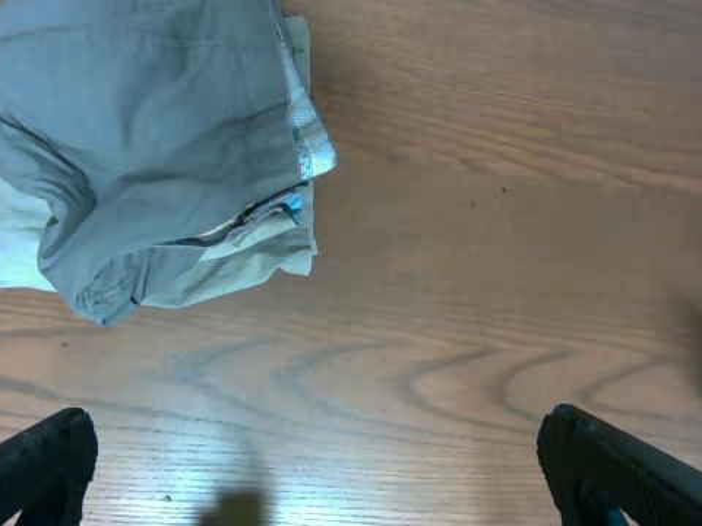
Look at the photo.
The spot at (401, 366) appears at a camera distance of 46.2 cm.
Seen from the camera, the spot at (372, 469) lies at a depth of 44.5 cm.
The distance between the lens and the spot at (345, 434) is 44.4 cm.
